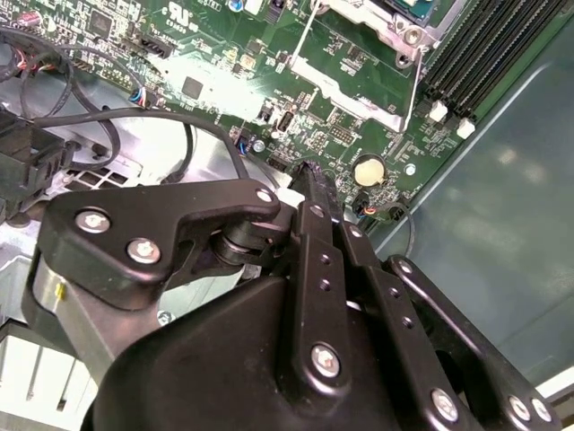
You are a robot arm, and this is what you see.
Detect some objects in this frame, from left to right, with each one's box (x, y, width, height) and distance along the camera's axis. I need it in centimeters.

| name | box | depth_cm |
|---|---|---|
| green motherboard | [0, 0, 571, 207] | 20.7 |
| black plastic part | [0, 111, 74, 113] | 17.0 |
| black plastic part | [38, 180, 242, 130] | 8.8 |
| black cable | [70, 79, 51, 92] | 21.8 |
| black plastic part | [92, 277, 307, 154] | 6.1 |
| black plastic part | [138, 34, 36, 24] | 19.7 |
| black cable | [161, 123, 33, 61] | 25.8 |
| black plastic part | [352, 190, 18, 26] | 23.8 |
| black cable | [378, 202, 38, 56] | 25.3 |
| black memory slot | [425, 0, 73, 87] | 19.5 |
| black memory slot | [440, 0, 81, 98] | 19.4 |
| black memory slot | [448, 0, 93, 103] | 19.3 |
| black memory slot | [465, 0, 104, 112] | 18.6 |

